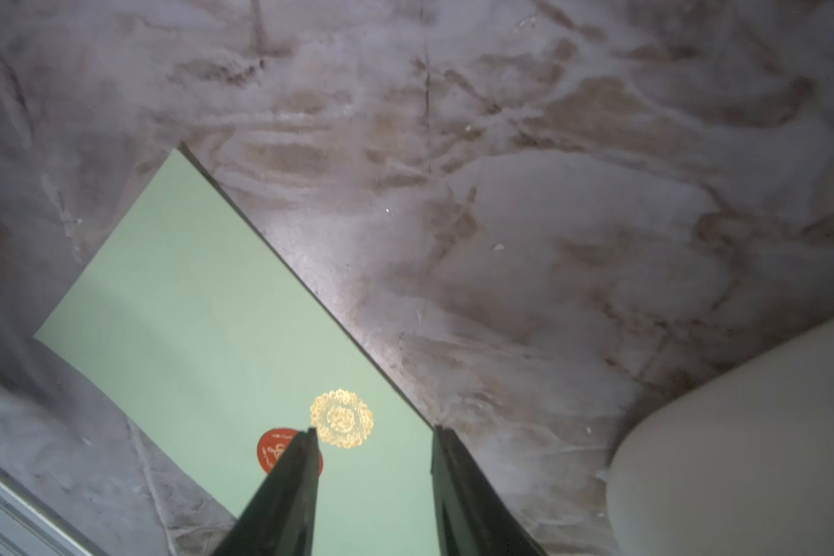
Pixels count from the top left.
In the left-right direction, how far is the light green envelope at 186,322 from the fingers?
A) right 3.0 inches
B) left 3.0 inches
B) left 3.0 inches
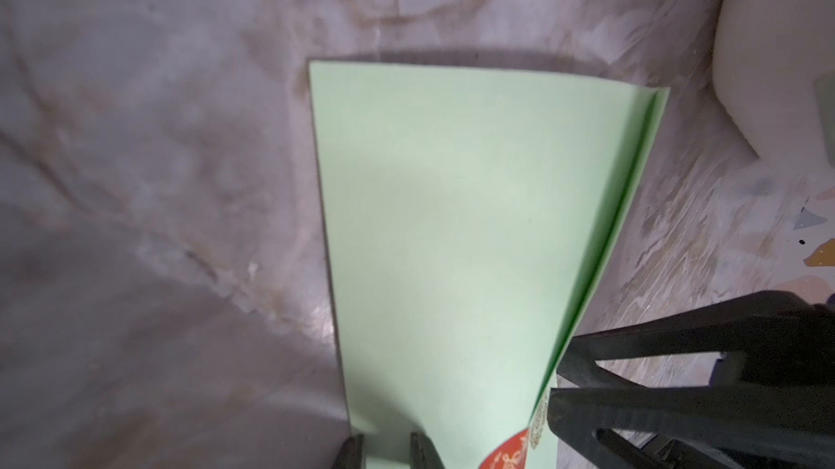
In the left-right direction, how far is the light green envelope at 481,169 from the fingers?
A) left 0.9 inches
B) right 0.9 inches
B) right 0.9 inches
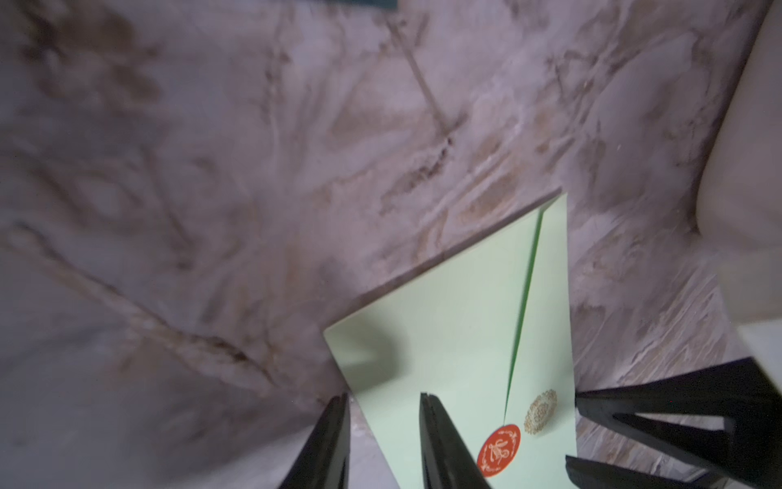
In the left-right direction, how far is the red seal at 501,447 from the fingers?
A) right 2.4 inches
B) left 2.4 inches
A) right 2.4 inches
